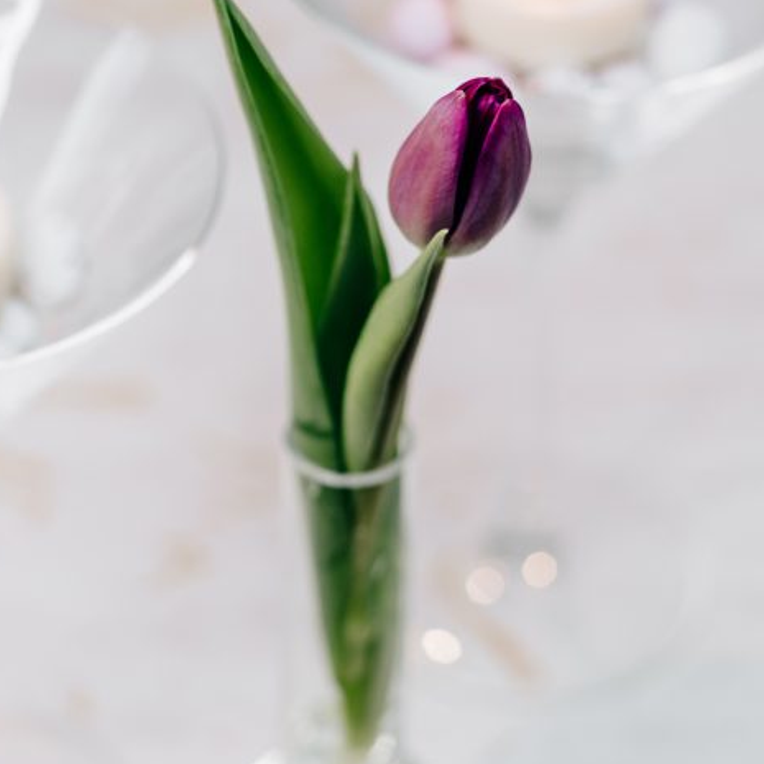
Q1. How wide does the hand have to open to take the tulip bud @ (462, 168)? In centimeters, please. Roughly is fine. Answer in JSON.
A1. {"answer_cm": 2}

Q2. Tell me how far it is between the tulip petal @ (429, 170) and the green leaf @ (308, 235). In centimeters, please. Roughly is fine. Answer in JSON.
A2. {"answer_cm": 6}

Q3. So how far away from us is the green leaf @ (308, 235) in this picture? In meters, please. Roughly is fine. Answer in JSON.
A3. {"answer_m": 0.63}

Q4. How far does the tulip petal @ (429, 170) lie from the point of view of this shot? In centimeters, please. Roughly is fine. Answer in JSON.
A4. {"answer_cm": 58}

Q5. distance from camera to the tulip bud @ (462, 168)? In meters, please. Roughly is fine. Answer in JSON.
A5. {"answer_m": 0.58}

